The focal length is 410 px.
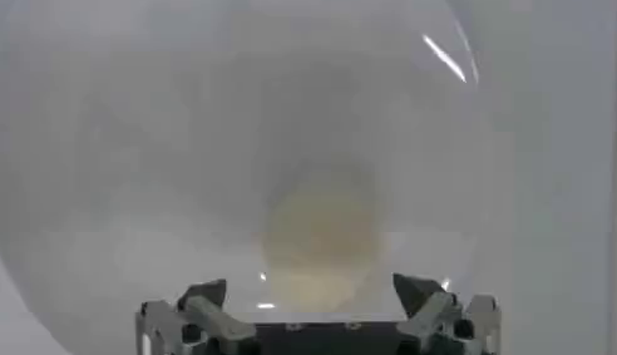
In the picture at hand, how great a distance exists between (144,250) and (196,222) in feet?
0.110

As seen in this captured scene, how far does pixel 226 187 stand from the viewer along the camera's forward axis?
0.825 ft

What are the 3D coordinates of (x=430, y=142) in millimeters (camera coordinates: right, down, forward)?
(87, -25, 295)

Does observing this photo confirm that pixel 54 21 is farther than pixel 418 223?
No

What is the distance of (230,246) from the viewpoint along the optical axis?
254 millimetres

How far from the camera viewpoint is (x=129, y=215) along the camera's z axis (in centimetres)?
23.3

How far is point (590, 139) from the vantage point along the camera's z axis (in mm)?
350

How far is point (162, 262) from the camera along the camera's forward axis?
240 mm

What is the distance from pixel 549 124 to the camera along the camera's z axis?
336 mm

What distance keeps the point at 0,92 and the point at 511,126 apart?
13.24 inches

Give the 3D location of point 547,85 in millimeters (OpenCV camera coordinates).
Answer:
(191, -73, 333)

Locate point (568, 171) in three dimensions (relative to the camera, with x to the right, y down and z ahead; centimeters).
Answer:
(21.6, -0.5, 34.5)

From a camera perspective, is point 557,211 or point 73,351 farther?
point 557,211

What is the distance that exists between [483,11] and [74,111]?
0.944ft

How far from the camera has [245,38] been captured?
0.250 meters

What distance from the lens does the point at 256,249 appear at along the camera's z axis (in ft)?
0.853

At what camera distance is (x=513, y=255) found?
1.085 feet

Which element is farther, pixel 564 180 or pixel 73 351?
pixel 564 180

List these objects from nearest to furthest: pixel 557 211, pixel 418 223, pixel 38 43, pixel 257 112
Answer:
pixel 38 43 < pixel 257 112 < pixel 418 223 < pixel 557 211

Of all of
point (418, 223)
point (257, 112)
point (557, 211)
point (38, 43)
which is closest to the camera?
point (38, 43)

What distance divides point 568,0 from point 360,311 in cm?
29.6

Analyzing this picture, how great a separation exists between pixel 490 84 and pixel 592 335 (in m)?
0.248

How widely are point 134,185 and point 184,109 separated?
53mm
